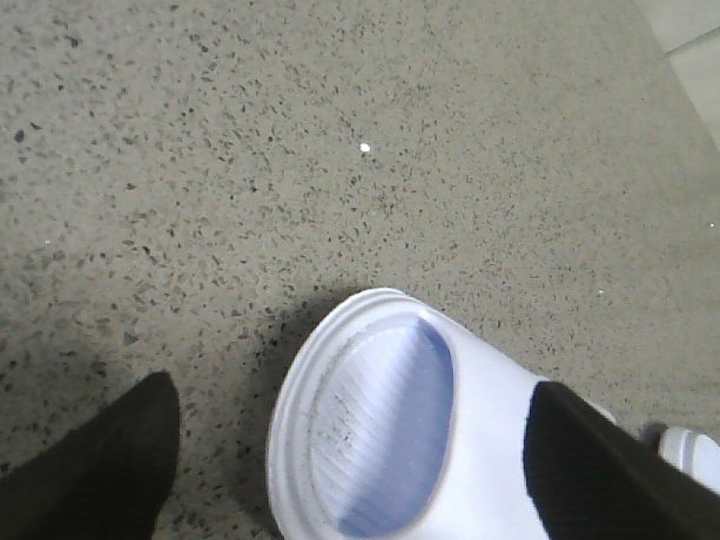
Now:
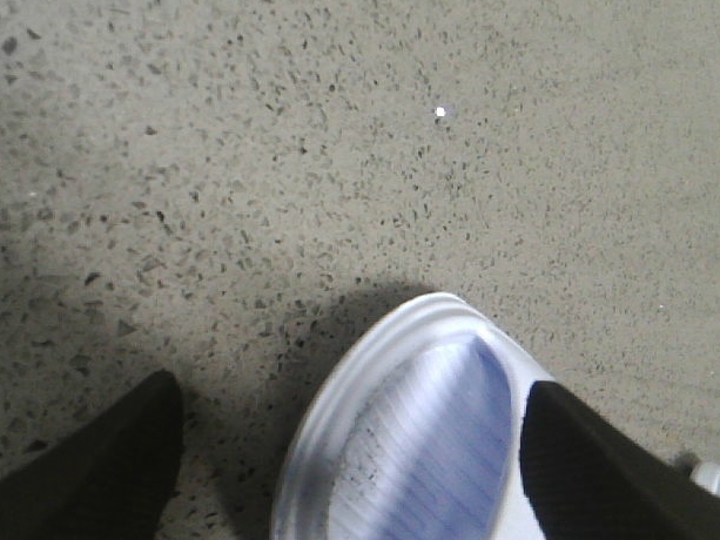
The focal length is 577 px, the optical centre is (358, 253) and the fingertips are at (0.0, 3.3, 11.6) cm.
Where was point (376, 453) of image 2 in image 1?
[347, 418]
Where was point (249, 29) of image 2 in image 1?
[197, 103]
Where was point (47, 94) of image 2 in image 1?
[50, 167]
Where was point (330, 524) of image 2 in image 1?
[315, 472]
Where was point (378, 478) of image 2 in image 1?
[353, 439]
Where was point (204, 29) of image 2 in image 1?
[163, 107]
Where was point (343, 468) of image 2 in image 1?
[319, 427]
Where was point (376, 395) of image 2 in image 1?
[338, 368]
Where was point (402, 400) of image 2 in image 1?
[363, 375]
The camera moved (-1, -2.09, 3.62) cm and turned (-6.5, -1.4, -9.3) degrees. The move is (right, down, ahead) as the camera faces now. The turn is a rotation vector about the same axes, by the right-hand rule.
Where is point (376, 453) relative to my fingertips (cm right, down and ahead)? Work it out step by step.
Match in image 1: (347, 418)
Lens distortion: small
Without the rotation = (347, 418) rotated by (6.5, 1.4, 9.3) degrees = (341, 347)
Parallax in y = 347 - 453 = -106 px
Pixels from centre = 347 - 253 = 94 px
Depth = (focal length * move down - pixels from centre * move ahead) / parallax = (577 * (-2.09) - 94 * 3.62) / (-106) = (-1205.93 - 340.28) / (-106) = -1546.21 / (-106) = 14.6 cm
Right of the camera = (x - centre x) * depth / focal length = (376 - 358) * 14.6 / 577 = 0.5 cm
Down from the camera = (y - centre y) * depth / focal length = (453 - 253) * 14.6 / 577 = 5.1 cm
Offset = (right, down, depth) - fingertips = (0.5, 5.1, 14.6) - (0.0, 3.3, 11.6) = (0.5, 1.8, 3.0) cm
Between the fingers? no
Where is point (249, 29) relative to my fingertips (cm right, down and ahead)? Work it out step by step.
Match in image 1: (197, 103)
Lens distortion: small
Without the rotation = (197, 103) rotated by (6.5, 1.4, 9.3) degrees = (239, 8)
Parallax in y = 8 - 29 = -21 px
Pixels from centre = 8 - 253 = -245 px
Depth = (focal length * move down - pixels from centre * move ahead) / parallax = (577 * (-2.09) - (-245) * 3.62) / (-21) = (-1205.93 - (-886.9)) / (-21) = -319.03 / (-21) = 15.2 cm
Right of the camera = (x - centre x) * depth / focal length = (249 - 358) * 15.2 / 577 = -2.9 cm
Down from the camera = (y - centre y) * depth / focal length = (29 - 253) * 15.2 / 577 = -5.9 cm
Offset = (right, down, depth) - fingertips = (-2.9, -5.9, 15.2) - (0.0, 3.3, 11.6) = (-2.9, -9.2, 3.6) cm
Between the fingers? no
